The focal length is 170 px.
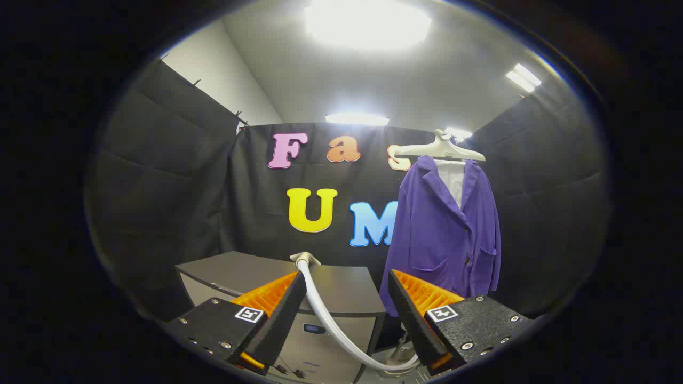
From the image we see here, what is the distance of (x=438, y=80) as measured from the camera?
1.627m

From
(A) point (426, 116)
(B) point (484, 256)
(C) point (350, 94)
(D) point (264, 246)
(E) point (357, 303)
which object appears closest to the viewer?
(E) point (357, 303)

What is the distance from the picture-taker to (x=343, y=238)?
1042mm

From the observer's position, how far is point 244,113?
1.472 m

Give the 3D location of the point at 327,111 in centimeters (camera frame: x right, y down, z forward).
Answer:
(-33.1, -179.7, 276.8)

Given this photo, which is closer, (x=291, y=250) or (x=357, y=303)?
(x=357, y=303)

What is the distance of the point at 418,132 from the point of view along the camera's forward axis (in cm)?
130.8

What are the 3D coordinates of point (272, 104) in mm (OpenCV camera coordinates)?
(-1197, -1786, 2294)

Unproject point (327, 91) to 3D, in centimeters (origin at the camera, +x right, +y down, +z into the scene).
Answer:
(-26.9, -185.2, 214.8)

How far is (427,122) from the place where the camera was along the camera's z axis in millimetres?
2971

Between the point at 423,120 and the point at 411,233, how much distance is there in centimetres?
337.1

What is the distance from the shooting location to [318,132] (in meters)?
1.204

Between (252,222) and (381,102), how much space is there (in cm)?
275.3

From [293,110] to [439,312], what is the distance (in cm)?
330.2

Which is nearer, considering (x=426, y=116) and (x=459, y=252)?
(x=459, y=252)

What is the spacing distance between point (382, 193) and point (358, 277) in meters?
0.752

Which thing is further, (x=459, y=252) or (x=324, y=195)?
(x=324, y=195)

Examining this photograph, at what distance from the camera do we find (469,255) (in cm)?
41.4

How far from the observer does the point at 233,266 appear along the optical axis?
41.2 cm

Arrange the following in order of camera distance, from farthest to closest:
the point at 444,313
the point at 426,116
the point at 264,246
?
the point at 426,116 → the point at 264,246 → the point at 444,313

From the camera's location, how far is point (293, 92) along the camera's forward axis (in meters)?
2.068

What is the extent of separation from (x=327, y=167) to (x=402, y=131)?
71.7 cm

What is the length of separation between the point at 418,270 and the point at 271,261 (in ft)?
1.555
